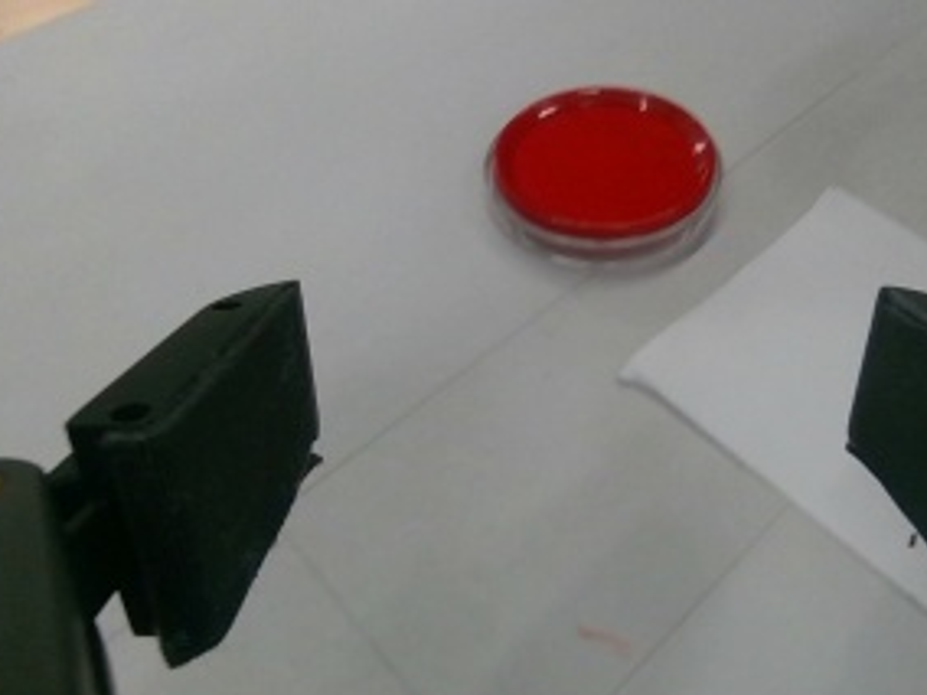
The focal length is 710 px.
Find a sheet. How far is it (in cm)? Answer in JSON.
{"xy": [791, 357], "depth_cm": 20.7}
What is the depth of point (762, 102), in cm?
27.4
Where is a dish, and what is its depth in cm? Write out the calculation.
Location: (602, 161)
Edge pixels: (487, 174), (719, 174)
Span in pixels = 719 − 487 = 232 px
Real span ≈ 7.6 cm
Distance = focal length × real span ÷ span in pixels = 710 × 7.6 ÷ 232 = 23.3 cm
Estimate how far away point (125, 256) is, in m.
0.240
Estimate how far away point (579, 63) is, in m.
0.293
